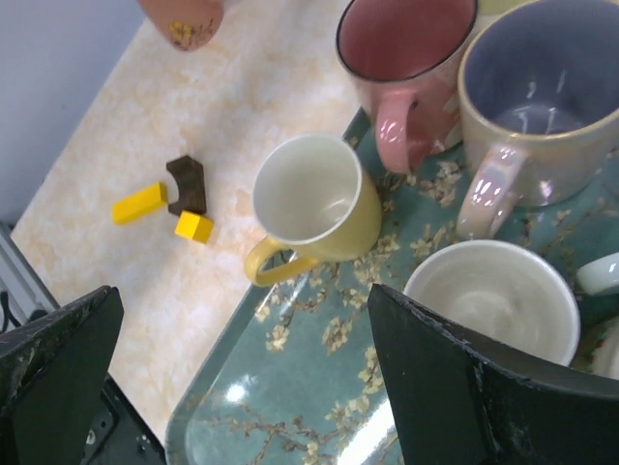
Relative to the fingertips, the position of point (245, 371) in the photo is lower.
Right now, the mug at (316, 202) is 21.9 cm from the gripper tips.
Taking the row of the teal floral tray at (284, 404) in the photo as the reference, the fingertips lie above it.
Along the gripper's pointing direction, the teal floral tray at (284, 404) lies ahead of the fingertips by 4.0 cm.
